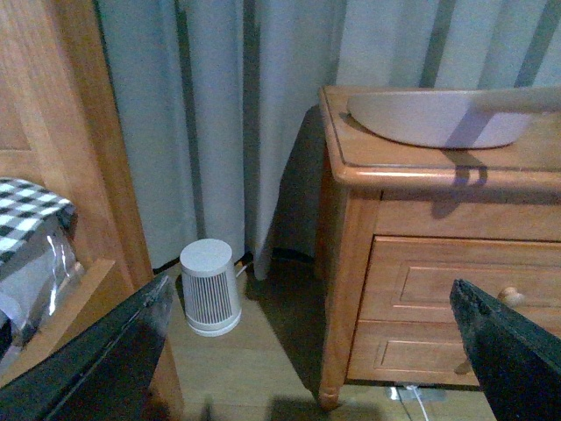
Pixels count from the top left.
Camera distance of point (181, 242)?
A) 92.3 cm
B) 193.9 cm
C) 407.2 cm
A
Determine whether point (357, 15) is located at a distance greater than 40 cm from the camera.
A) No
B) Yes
B
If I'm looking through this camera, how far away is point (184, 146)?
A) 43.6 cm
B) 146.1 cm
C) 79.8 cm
C
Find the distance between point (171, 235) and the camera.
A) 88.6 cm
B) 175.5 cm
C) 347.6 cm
A
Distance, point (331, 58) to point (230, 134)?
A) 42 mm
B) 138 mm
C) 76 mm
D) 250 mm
D
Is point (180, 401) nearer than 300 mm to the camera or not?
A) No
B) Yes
A
